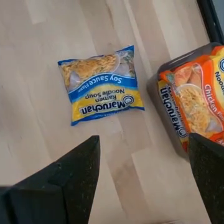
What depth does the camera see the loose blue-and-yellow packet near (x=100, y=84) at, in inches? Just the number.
13.5
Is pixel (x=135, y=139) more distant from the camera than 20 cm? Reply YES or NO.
YES.
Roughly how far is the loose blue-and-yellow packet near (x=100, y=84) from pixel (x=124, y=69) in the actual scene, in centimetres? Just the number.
4.9
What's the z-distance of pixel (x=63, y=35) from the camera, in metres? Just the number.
0.375
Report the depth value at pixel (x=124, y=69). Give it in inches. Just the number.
13.6
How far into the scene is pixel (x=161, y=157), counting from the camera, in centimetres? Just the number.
39.4
